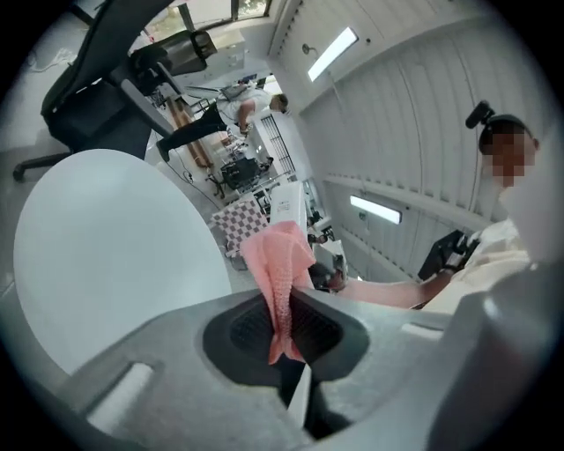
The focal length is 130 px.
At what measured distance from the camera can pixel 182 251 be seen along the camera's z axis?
0.282 metres

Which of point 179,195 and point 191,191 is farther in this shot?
point 191,191

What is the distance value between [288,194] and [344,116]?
2.890 meters

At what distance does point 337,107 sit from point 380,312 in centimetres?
310.1

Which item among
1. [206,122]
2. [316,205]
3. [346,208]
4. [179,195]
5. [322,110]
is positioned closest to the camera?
[179,195]

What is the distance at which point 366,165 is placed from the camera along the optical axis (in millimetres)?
2169

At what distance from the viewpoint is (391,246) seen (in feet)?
7.905

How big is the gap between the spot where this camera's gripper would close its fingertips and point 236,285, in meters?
1.894

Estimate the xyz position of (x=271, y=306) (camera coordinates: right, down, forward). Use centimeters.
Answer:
(-0.8, 6.4, 9.1)

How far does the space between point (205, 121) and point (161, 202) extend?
4.554 feet

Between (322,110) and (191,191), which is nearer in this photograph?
(191,191)

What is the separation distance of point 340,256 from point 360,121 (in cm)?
263.8

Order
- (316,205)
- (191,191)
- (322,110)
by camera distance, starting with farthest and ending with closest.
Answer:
(316,205) → (322,110) → (191,191)

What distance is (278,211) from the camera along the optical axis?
181 millimetres

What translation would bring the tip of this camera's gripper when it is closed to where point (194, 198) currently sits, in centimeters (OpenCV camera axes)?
(-134.2, -41.7, 168.3)

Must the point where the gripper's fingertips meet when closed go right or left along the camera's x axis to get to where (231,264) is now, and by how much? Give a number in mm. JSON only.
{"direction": "left", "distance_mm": 757}

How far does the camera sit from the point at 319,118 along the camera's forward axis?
2.571 m

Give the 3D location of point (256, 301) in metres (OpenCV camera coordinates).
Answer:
(-0.017, 0.055, 0.083)

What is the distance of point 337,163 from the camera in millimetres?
2924

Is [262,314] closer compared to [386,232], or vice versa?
[262,314]

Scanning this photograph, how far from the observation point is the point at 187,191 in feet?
5.478

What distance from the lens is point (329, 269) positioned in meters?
0.188

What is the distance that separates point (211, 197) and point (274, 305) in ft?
9.026

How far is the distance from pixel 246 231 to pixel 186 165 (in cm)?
156.6

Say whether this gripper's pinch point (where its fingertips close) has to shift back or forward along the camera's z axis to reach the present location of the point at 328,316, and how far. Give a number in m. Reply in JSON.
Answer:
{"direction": "back", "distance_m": 0.051}

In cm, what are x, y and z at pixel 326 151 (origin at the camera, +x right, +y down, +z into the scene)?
(112.3, -180.1, 306.7)

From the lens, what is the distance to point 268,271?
9.8 centimetres
